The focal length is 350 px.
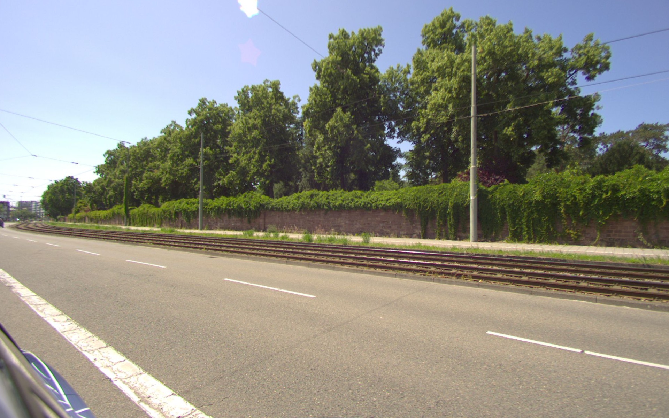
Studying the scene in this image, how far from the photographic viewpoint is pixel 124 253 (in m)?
15.1

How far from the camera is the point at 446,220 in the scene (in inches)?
792

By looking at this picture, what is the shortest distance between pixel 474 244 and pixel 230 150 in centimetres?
2678

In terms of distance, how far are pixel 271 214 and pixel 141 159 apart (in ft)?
140

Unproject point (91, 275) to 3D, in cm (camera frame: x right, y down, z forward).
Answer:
(-617, 170, 901)

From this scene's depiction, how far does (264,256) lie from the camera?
45.9 ft

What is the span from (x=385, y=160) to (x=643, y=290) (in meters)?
19.7

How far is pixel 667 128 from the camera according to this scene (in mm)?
56238

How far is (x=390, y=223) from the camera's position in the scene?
22.6 meters

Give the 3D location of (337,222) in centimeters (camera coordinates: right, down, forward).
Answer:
(62, 104, 2545)

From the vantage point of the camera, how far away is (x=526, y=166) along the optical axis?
22.6 metres

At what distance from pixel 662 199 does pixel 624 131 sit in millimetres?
57367

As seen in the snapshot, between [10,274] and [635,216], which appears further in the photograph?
[635,216]

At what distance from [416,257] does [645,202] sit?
10.2 m

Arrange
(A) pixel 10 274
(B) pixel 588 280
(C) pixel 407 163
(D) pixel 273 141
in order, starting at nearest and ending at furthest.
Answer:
(B) pixel 588 280 → (A) pixel 10 274 → (C) pixel 407 163 → (D) pixel 273 141

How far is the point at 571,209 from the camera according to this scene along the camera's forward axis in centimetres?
1620

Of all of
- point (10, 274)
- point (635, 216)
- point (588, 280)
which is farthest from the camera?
point (635, 216)

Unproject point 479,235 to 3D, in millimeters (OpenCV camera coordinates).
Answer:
(8246, 1492, 19033)

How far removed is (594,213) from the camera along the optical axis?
15.7 m

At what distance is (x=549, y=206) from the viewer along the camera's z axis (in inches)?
658

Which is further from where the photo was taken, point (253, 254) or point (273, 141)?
point (273, 141)

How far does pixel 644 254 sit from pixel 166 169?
50767 mm

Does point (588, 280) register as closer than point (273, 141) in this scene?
Yes
